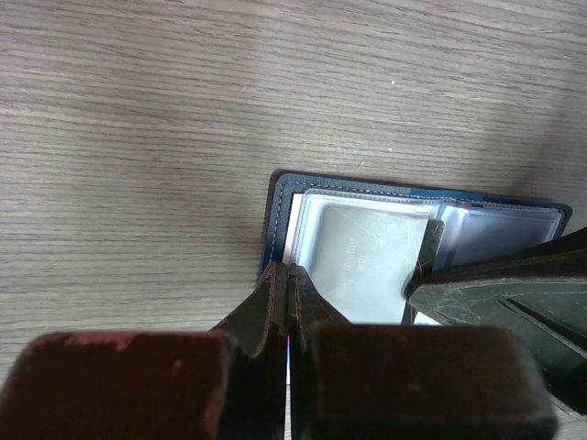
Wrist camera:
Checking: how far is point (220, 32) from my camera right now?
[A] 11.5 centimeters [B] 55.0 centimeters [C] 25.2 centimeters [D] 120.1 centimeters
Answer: A
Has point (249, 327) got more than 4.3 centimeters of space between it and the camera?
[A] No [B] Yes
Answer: B
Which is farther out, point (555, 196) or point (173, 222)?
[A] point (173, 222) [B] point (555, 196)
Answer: B
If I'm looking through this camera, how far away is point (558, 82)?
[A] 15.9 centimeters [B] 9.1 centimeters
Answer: A
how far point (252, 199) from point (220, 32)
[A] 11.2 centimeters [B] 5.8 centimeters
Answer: B
